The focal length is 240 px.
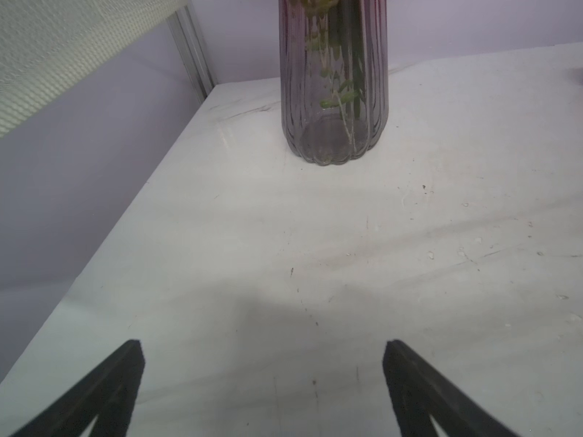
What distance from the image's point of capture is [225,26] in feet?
1.276

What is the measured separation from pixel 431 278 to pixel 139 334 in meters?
0.211

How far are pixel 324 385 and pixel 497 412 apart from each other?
8.2 cm

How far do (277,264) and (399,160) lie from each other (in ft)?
0.489

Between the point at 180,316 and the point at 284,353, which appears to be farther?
the point at 180,316

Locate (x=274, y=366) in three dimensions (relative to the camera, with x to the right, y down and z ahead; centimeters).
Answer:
(-1.1, 8.5, 15.3)

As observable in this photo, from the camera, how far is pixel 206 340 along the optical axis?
168mm

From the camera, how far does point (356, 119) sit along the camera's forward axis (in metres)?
0.230

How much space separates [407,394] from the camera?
89mm

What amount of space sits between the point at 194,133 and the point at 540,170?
1.219 feet

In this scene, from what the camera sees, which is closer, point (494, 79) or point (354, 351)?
point (354, 351)

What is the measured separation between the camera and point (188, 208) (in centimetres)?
25.2

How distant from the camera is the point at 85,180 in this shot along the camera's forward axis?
10.09 inches

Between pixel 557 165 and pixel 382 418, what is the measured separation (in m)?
0.221

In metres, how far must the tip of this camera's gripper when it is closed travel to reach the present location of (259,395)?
0.070

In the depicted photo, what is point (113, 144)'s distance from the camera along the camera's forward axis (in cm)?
28.6

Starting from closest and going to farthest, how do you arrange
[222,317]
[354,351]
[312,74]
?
[354,351] → [222,317] → [312,74]

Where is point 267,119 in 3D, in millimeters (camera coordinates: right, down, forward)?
(-34, -126, 330)

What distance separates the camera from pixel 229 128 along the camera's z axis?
33.5 centimetres

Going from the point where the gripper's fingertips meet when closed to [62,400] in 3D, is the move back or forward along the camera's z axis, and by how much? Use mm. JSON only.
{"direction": "back", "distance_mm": 36}

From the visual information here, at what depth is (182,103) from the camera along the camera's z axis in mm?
405

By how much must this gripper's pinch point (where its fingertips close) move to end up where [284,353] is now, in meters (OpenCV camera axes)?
(0.005, 0.030, 0.061)

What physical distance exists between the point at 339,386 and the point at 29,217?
299 mm

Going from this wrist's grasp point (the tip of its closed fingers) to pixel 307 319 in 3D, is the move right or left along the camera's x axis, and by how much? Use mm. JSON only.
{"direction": "right", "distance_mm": 20}

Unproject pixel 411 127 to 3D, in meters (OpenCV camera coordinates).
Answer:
(0.123, -0.089, 0.268)

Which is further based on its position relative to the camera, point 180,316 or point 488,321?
point 180,316

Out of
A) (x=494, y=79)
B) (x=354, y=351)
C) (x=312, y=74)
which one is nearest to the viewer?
(x=354, y=351)
